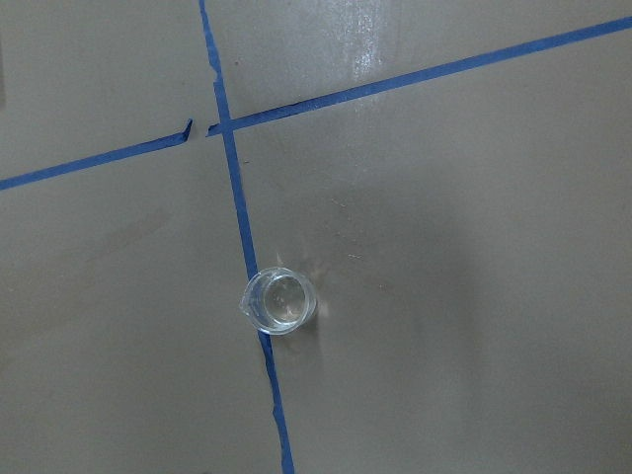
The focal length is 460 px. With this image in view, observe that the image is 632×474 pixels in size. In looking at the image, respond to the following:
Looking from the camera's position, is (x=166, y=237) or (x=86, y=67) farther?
(x=86, y=67)

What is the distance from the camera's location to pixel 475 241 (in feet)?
1.244

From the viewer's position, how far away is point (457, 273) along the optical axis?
0.378 metres

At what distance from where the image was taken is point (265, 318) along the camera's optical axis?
0.377m

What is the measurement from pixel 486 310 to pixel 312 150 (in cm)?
20.0

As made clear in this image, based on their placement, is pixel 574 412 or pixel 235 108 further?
pixel 235 108

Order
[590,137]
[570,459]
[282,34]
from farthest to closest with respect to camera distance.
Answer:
1. [282,34]
2. [590,137]
3. [570,459]

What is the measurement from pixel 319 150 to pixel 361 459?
26.3 centimetres

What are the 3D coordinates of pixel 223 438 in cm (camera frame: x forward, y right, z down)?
(39.0, -8.0, 17.4)

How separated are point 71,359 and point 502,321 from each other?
379mm

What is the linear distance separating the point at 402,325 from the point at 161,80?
0.317m

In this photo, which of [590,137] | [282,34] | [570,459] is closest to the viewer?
[570,459]

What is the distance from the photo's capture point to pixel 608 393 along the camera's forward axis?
13.91 inches

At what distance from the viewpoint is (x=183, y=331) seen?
0.405 metres

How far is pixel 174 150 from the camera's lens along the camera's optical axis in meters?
0.424

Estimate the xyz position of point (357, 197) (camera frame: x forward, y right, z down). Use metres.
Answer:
(0.396, 0.035, -0.033)

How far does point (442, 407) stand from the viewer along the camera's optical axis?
369 millimetres

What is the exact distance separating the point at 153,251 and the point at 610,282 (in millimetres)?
387

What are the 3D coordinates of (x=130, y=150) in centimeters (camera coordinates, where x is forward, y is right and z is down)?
(43.1, -17.6, -8.0)

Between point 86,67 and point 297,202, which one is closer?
point 297,202

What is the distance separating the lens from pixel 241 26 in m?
0.429

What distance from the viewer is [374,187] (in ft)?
1.297

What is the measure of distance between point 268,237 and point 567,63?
29.5 centimetres
